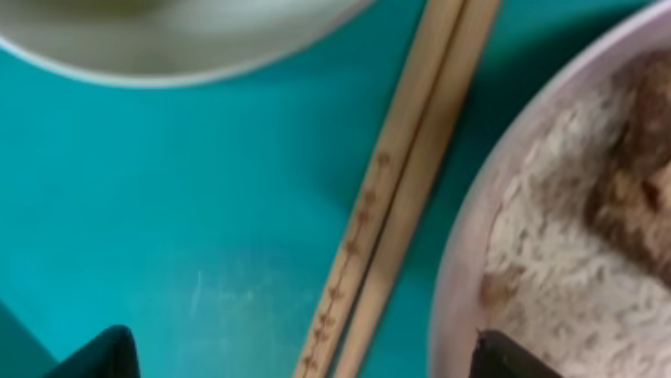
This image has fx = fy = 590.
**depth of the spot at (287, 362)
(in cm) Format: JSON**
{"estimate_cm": 14.9}

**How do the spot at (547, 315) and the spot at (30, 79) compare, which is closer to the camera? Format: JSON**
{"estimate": "spot at (547, 315)"}

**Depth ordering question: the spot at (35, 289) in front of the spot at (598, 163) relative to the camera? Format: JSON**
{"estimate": false}

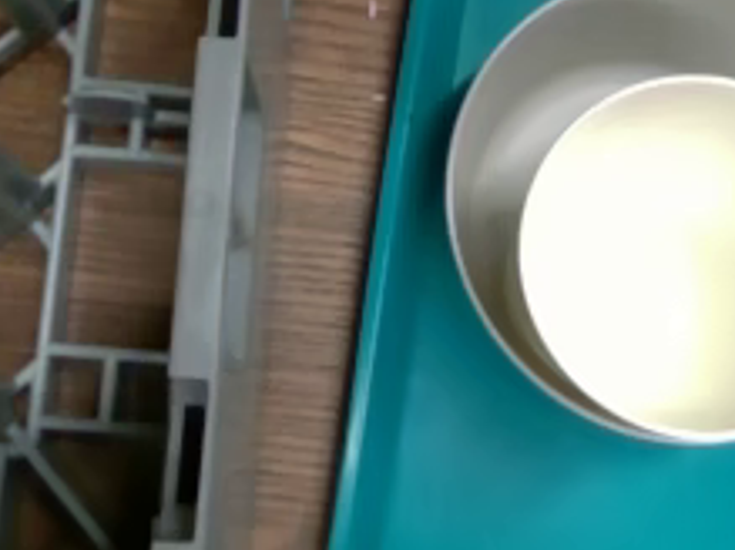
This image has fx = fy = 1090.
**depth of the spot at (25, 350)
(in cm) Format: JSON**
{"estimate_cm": 29.8}

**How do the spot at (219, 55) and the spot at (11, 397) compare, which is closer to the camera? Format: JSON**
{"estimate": "spot at (219, 55)"}

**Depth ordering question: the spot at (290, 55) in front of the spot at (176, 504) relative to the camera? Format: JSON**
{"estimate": false}

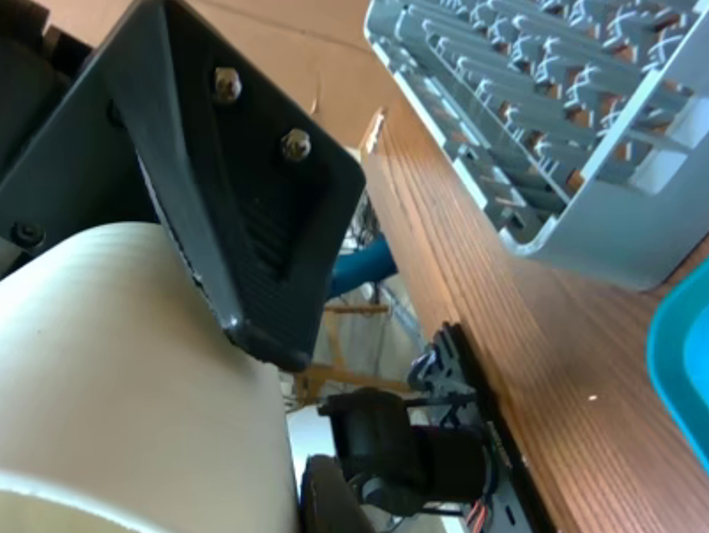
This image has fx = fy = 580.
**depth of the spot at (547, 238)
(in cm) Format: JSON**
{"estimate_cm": 37.0}

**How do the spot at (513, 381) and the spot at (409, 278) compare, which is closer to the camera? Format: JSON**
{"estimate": "spot at (513, 381)"}

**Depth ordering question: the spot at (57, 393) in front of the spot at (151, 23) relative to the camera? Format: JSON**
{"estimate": true}

